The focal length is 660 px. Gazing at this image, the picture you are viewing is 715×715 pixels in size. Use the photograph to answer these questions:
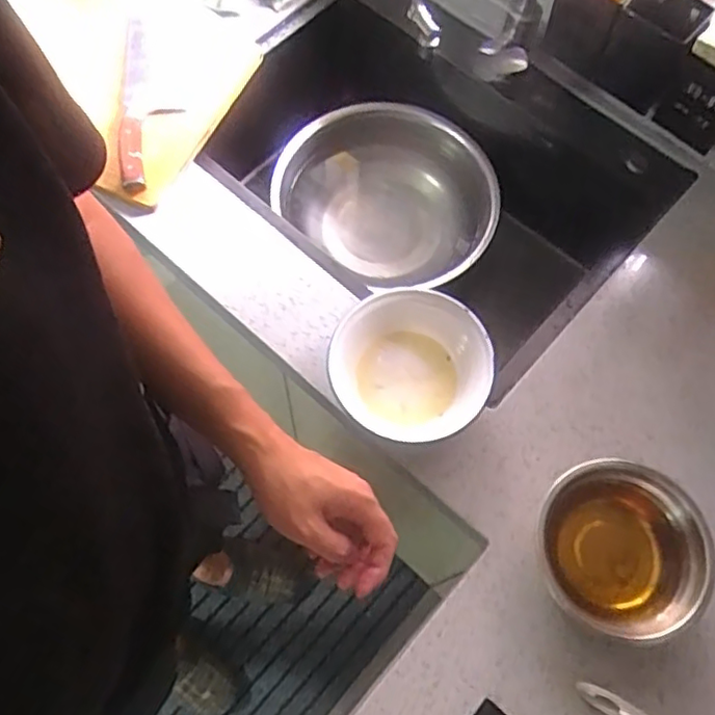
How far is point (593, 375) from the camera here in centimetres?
76.5

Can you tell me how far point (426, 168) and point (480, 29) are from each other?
209 millimetres

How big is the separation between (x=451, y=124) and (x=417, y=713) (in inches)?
31.59

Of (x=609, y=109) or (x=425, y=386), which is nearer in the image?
(x=425, y=386)

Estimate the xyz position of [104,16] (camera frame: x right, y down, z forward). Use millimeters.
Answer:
(-364, -491, 952)

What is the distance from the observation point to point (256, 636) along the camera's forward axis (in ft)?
4.37

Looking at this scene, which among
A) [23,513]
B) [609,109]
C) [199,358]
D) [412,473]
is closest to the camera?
[23,513]

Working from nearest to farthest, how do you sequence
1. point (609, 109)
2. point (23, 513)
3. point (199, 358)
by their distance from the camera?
point (23, 513)
point (199, 358)
point (609, 109)

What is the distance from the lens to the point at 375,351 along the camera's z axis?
75.8 centimetres

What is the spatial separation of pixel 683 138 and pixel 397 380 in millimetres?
458

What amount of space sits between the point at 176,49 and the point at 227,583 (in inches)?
38.15

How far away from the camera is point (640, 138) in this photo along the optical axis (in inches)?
33.93

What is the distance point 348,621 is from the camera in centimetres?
132.6

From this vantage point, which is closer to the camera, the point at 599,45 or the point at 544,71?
the point at 599,45

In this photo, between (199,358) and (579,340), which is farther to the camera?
(579,340)

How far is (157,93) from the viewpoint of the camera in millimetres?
874

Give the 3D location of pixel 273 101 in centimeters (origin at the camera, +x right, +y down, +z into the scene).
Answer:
(-14.1, -43.2, 111.7)

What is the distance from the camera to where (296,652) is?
1.32 metres

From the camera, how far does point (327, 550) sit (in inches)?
19.70

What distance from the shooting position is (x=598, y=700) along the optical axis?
24.66 inches

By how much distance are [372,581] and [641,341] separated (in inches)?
18.86

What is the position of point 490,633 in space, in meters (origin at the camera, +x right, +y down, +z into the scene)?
(0.129, 0.269, 0.647)

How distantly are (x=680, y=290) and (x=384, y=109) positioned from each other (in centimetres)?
52.2
